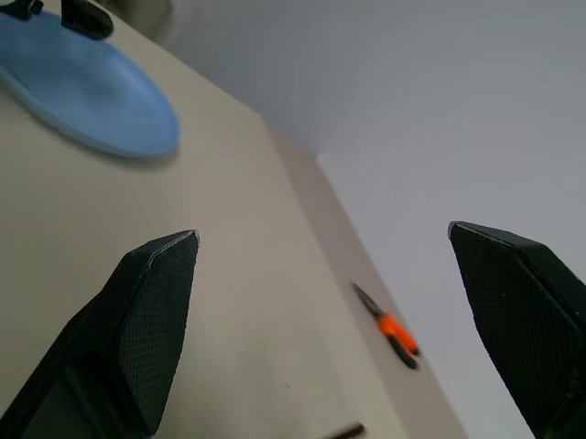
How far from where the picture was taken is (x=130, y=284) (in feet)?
0.218

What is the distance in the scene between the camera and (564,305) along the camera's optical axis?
6.1cm

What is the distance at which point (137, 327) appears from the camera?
0.064 meters

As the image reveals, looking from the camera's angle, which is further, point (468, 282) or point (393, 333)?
point (393, 333)

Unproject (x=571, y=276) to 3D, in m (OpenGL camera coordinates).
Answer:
(0.053, -0.011, -0.067)

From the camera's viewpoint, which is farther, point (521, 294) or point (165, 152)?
point (165, 152)

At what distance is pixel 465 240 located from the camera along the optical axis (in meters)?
0.093

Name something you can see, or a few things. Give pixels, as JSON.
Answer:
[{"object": "blue plate", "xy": [91, 87]}]

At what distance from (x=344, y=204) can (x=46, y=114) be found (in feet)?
2.004

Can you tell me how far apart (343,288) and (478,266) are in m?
0.472

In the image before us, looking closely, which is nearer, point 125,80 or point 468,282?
point 468,282

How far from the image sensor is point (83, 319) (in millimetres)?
61

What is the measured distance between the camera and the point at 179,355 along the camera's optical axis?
0.281 feet

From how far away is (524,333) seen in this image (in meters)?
0.070

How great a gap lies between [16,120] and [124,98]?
0.153m

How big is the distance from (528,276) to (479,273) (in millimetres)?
18

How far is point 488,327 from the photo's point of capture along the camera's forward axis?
0.083 metres

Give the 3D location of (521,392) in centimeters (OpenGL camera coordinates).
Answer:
(4.7, -3.5, -7.2)
